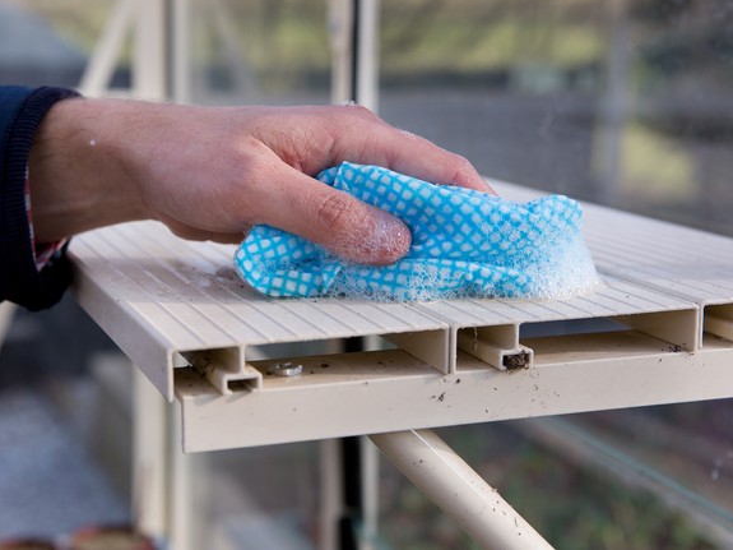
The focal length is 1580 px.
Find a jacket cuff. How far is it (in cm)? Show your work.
Pixel: (17, 209)
Endpoints: (27, 97), (29, 309)
Size in pixels = √((29 − 27)² + (309 − 97)²) = 212 px
Physical size ≈ 9.8 cm
Distance = focal length × physical size ÷ size in pixels = 1580 × 9.8 ÷ 212 = 73.0 cm
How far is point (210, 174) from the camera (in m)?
0.674
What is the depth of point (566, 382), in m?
0.635
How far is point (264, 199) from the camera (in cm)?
66.3
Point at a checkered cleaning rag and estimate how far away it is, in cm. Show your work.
Pixel: (437, 246)
Endpoints: (236, 252), (583, 241)
Size in pixels = √((583 − 236)² + (252 − 241)²) = 347 px
Physical size ≈ 14.7 cm
Distance = focal length × physical size ÷ size in pixels = 1580 × 14.7 ÷ 347 = 66.9 cm
